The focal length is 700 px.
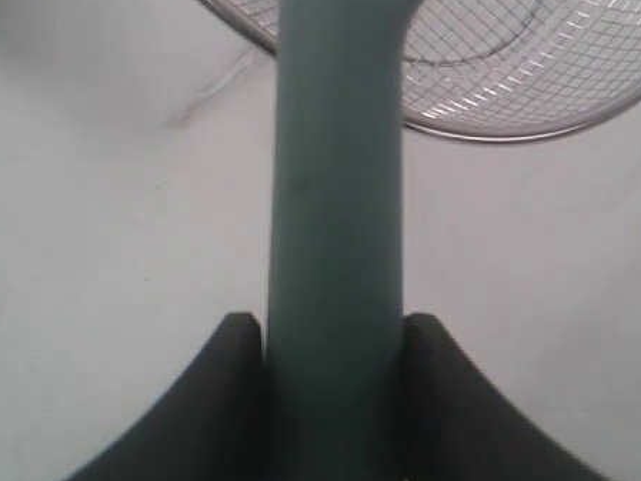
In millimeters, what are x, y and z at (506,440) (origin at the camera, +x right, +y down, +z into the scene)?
(21, 22, 80)

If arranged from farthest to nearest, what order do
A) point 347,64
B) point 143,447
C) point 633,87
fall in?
point 633,87 → point 347,64 → point 143,447

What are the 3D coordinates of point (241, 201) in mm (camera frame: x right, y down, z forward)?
(-33, -16, 298)

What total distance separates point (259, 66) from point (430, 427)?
235 mm

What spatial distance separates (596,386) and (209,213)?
0.181 metres

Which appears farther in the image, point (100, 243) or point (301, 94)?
point (100, 243)

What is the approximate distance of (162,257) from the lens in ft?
0.961

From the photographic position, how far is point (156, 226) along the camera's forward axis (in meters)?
0.293

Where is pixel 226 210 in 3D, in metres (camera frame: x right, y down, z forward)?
(-0.040, -0.013, 0.297)

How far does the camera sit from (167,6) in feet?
0.976

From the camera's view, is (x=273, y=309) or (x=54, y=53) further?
(x=54, y=53)

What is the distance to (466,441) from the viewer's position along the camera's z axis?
0.081 m

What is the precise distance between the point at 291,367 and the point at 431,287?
20.8cm

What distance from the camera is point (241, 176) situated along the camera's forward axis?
0.298 m

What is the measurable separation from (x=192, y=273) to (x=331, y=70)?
204mm

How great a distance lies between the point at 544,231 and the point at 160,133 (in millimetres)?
172

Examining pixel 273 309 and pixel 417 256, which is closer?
pixel 273 309

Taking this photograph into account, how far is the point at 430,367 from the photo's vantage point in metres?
0.097

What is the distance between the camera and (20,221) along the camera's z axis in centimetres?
28.7

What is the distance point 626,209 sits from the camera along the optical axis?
31.6cm

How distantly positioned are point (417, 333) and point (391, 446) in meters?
0.017

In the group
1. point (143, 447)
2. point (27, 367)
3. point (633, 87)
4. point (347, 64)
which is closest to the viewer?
point (143, 447)

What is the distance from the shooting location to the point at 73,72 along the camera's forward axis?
292mm
